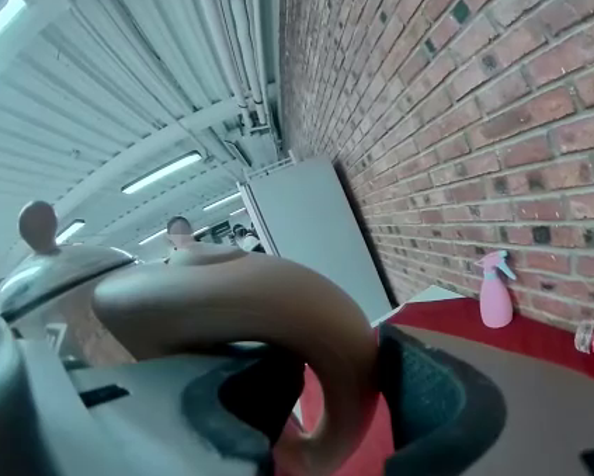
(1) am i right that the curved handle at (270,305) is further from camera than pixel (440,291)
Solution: No.
